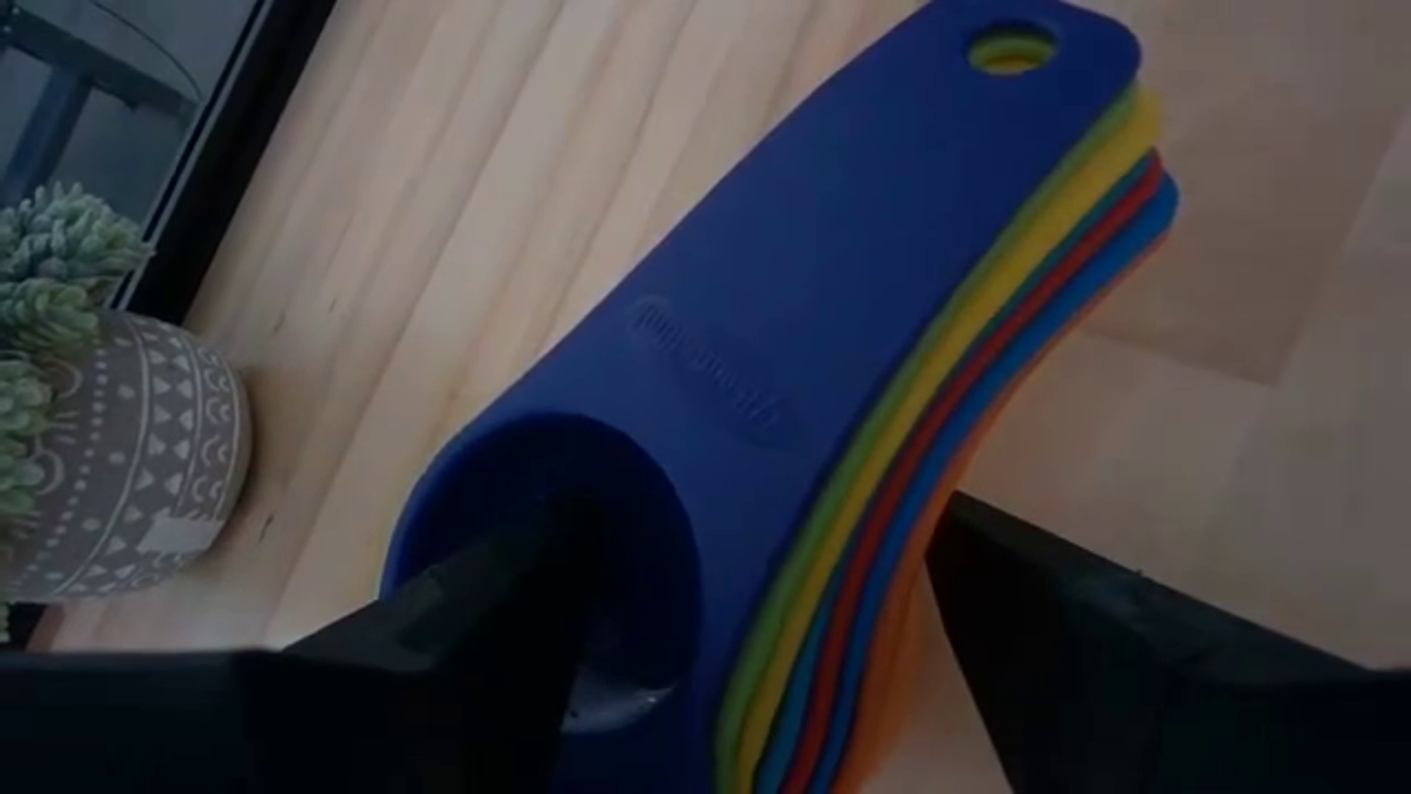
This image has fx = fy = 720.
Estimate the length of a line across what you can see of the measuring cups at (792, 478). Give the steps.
Real size ≈ 10.3 cm
Edges: (574, 689), (1156, 129)
Size in the image = √((1156 - 574)² + (689 - 129)²) = 808 px
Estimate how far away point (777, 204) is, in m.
0.088
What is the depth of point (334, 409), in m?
0.232
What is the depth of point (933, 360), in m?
0.079
